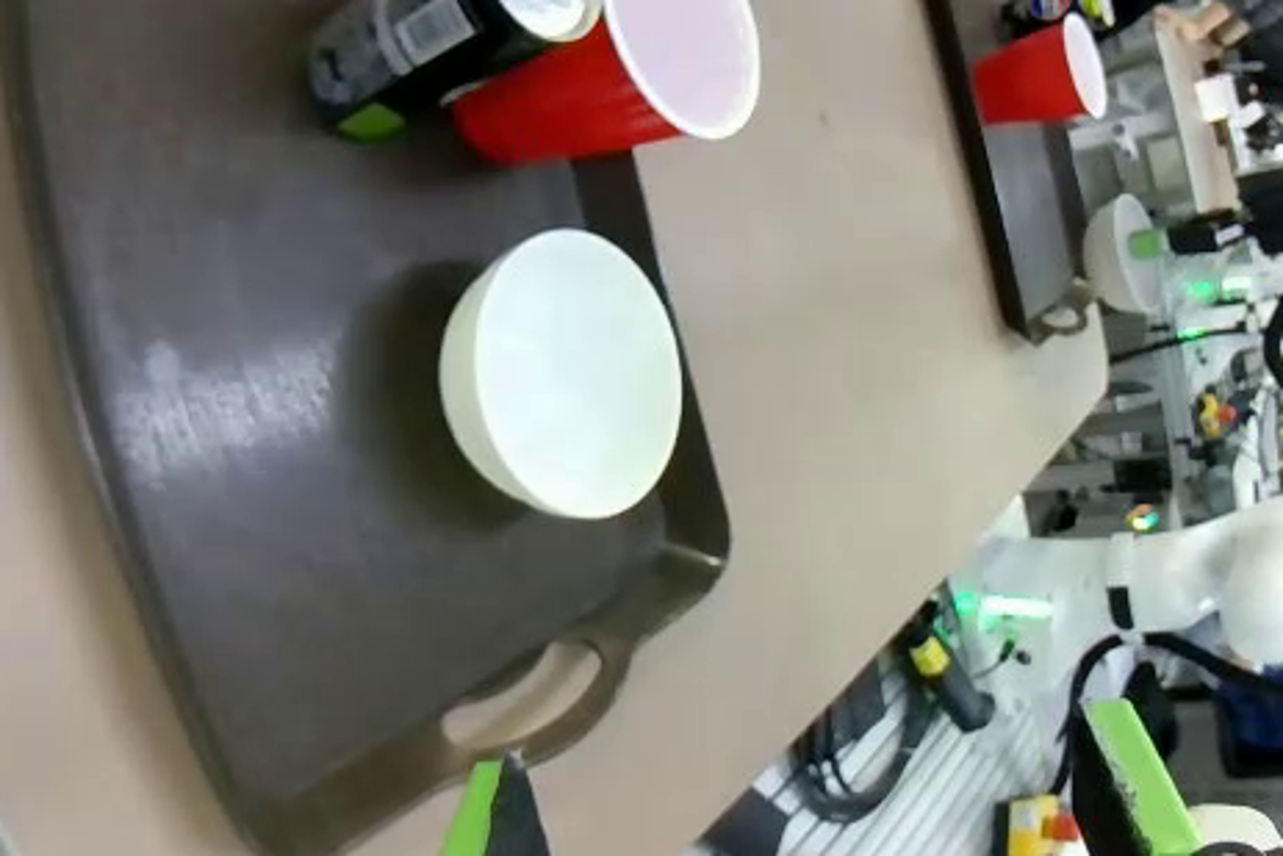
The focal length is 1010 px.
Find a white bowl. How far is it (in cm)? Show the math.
Pixel: (558, 355)
Edges: (559, 231), (559, 513)
Size in pixels = 513 - 231 = 282 px
Physical size ≈ 10.7 cm
Distance from the camera = focal length · physical size / size in pixels = 1010 · 10.7 / 282 = 38.3 cm
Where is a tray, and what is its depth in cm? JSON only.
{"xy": [256, 272], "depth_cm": 32.5}
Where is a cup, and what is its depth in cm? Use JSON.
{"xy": [663, 70], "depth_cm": 37.8}
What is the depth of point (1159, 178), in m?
2.96
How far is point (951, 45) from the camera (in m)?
0.89
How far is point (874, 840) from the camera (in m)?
0.89
